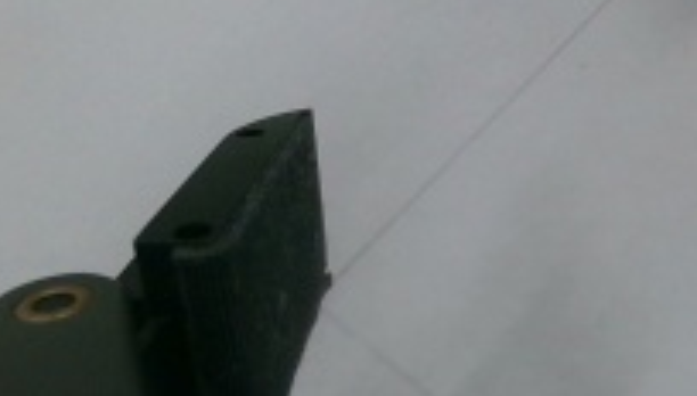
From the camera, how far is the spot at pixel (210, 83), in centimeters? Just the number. 21.1
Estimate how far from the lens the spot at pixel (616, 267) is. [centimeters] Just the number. 16.1
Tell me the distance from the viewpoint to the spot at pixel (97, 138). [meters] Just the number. 0.208
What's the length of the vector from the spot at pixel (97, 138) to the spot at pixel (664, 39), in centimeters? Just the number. 15.4
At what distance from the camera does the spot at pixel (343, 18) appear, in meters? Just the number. 0.215
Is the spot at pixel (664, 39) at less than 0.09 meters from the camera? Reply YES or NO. NO
